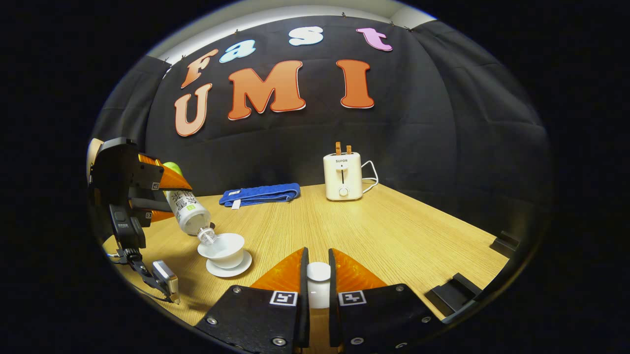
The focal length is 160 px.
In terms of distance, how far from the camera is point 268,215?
17.79 inches

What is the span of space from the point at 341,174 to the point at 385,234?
0.267 metres

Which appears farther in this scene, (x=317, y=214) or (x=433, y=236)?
(x=317, y=214)

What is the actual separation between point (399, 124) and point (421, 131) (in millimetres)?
119

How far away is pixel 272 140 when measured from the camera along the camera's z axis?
684 mm

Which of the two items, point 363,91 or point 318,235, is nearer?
point 318,235

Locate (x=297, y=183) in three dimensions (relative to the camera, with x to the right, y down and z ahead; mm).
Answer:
(-84, 12, 747)

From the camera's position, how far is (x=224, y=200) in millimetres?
580

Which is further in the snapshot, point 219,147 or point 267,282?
point 219,147

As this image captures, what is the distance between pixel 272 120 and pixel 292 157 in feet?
0.718

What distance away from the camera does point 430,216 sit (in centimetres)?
30.4

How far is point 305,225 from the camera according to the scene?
0.370 metres

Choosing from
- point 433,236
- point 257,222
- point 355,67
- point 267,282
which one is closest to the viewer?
point 267,282

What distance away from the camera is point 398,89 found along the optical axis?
58.2 cm

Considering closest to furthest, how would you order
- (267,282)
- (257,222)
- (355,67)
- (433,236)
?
1. (267,282)
2. (433,236)
3. (257,222)
4. (355,67)

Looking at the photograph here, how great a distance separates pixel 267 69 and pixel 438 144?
916mm

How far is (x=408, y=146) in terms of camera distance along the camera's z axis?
65.4 cm

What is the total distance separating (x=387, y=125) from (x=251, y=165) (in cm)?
69.6

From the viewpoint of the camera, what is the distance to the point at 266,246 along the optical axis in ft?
0.918

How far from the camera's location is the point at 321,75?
0.584 meters

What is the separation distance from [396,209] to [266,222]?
358 millimetres

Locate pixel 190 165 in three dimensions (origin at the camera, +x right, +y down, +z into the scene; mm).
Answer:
(-677, -95, 651)

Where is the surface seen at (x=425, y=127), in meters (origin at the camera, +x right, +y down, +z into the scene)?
(0.516, -0.290, 0.567)
